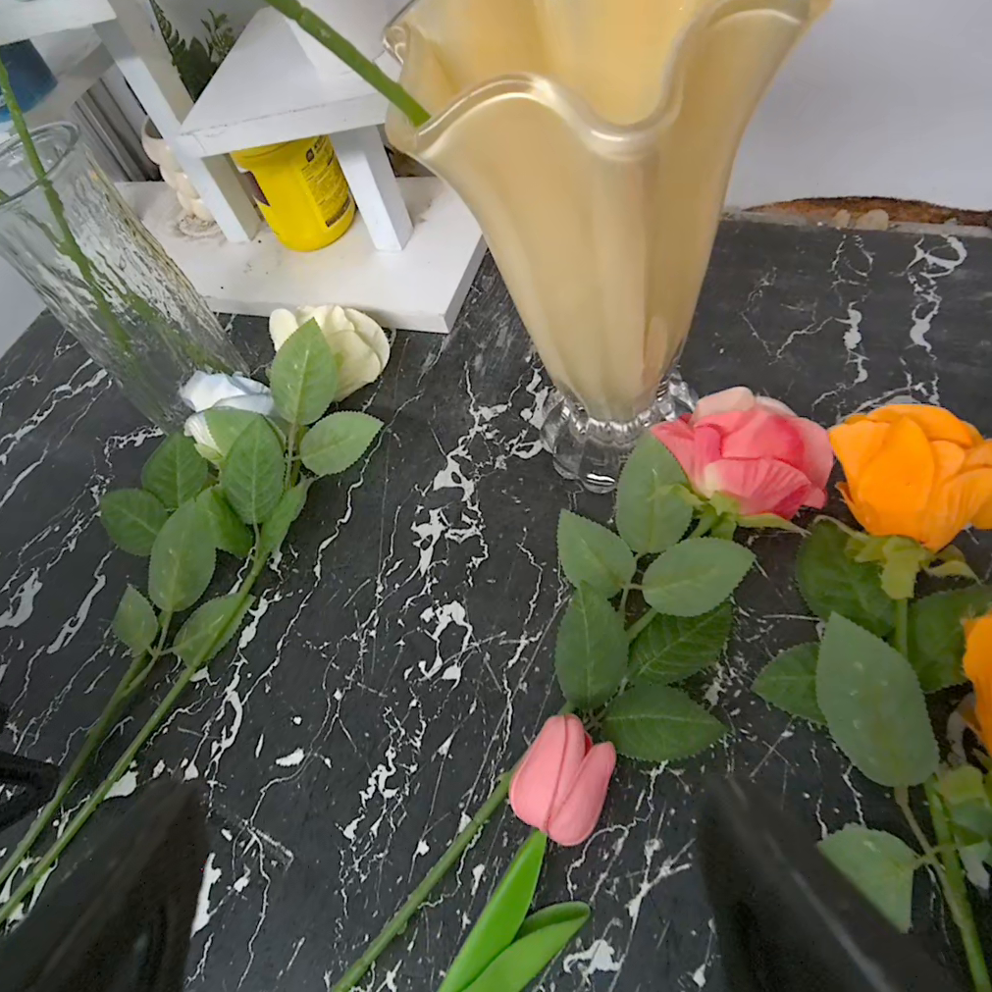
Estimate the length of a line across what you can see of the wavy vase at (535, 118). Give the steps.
Physical size ~ 12.6 cm
Endpoints: (401, 65), (726, 195)
Size in the image = sqrt((726 - 401)**2 + (195 - 65)**2) = 350 px
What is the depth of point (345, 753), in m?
0.333
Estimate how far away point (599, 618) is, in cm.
31.1
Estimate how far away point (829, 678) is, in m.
0.282
